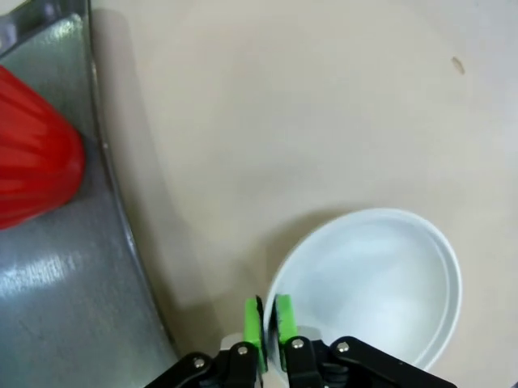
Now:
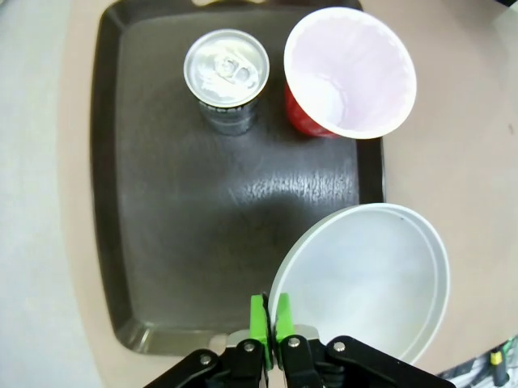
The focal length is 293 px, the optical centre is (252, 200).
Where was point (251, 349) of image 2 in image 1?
on the gripper
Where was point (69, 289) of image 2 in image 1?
out of view
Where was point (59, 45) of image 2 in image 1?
out of view
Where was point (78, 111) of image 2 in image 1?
out of view
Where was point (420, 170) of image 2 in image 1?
[285, 186]
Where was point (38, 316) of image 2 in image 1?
out of view
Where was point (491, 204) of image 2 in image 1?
[480, 201]
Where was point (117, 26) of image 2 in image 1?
out of view
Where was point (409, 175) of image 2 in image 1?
[257, 206]
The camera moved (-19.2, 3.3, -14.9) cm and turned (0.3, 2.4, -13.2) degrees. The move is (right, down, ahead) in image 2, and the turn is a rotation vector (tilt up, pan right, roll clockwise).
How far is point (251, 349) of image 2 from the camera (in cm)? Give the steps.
Match in image 1: it moves with the camera, so can't triangulate
Estimated depth ≈ 9.7 cm
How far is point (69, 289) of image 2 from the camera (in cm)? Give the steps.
Match in image 1: out of view, so can't triangulate
Estimated depth ≈ 28.1 cm
